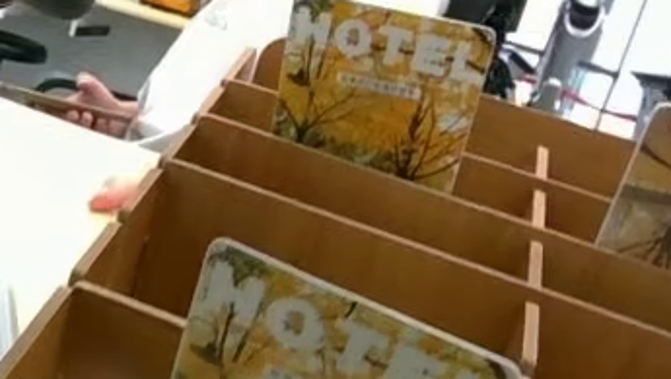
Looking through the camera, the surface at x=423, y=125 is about 0.22 m away.
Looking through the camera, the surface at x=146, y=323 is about 0.16 m away.
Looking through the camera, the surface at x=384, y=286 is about 0.20 m away.
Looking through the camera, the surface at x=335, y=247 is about 0.20 m away.
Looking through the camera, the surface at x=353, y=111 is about 0.22 m away.
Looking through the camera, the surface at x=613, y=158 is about 0.26 m away.
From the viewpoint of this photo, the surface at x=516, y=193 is 0.24 m away.
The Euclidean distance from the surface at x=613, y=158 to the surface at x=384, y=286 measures 0.09 m.
